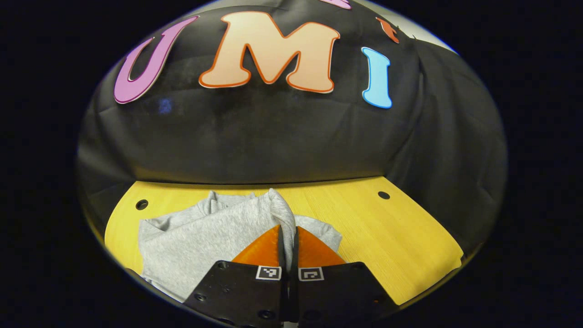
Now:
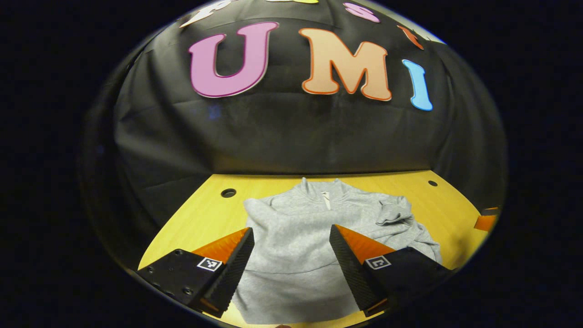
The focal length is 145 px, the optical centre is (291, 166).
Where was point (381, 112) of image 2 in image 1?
[317, 107]
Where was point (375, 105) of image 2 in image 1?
[308, 99]
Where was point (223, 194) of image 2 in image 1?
[138, 205]
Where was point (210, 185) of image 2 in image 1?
[130, 194]
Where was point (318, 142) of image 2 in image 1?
[226, 148]
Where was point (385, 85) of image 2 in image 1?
[326, 73]
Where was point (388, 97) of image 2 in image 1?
[328, 89]
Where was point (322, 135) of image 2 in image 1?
[229, 140]
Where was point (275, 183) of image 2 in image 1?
[185, 195]
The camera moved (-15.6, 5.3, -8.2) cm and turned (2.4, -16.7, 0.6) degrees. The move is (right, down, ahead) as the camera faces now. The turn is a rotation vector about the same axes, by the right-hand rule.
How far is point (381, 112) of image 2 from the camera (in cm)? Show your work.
In image 1: (317, 107)
Lens distortion: too large to triangulate
Estimated depth ≈ 39.9 cm
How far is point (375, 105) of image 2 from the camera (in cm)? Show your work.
In image 1: (308, 99)
Lens distortion: too large to triangulate
Estimated depth ≈ 39.3 cm
